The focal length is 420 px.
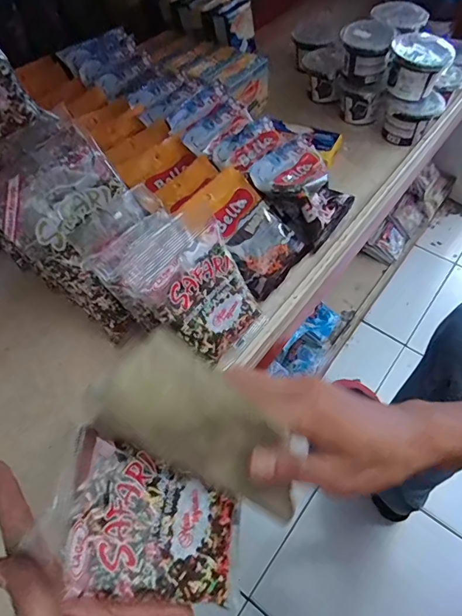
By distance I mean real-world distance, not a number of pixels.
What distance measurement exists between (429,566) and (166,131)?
2.764 ft

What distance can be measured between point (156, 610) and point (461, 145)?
1265 millimetres

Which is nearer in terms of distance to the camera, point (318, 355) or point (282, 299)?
point (282, 299)

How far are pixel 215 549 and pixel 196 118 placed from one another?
1.434 feet

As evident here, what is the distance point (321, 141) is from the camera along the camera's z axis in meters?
0.532

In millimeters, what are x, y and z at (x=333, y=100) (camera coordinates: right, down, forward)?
(146, -296, 603)

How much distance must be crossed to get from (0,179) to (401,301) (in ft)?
2.895

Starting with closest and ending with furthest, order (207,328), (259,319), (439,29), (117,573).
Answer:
(117,573) < (207,328) < (259,319) < (439,29)

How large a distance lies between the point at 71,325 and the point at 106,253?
9.3 centimetres

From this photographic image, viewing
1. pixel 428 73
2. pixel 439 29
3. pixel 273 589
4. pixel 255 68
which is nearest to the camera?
pixel 428 73

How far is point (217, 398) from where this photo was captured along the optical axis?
0.745 ft

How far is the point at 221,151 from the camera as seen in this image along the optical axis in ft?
1.533

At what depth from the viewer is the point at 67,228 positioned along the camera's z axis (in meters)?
0.372

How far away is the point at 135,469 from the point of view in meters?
0.254

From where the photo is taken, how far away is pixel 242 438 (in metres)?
0.230

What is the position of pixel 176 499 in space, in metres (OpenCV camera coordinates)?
(-0.033, 0.116, 0.256)

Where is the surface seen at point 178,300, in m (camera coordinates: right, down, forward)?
(-0.042, -0.006, 0.337)

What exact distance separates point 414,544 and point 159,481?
72.8cm

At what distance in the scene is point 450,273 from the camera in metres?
1.057

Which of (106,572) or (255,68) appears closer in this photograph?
(106,572)

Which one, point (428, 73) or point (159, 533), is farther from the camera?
point (428, 73)

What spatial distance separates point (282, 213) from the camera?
1.553 feet

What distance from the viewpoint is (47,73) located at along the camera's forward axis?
508 millimetres
